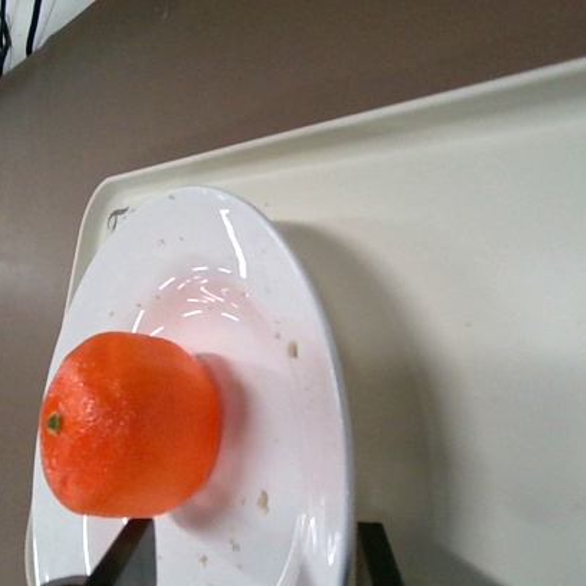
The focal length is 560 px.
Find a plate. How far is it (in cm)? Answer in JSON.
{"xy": [196, 272], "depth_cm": 22.5}
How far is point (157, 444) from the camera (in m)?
0.192
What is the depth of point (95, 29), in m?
0.428
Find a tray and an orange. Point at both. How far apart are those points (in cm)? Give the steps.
Tray: at (522, 244), depth ≈ 14.6 cm
Orange: at (128, 430), depth ≈ 18.5 cm
Offset in the image plane ≈ 12.8 cm
Depth offset = 18.5 − 14.6 = 3.9 cm
Total distance = √(offset in the image plane² + depth offset²) = √(12.8² + 3.9²) = 13.4 cm
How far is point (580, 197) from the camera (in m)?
0.137
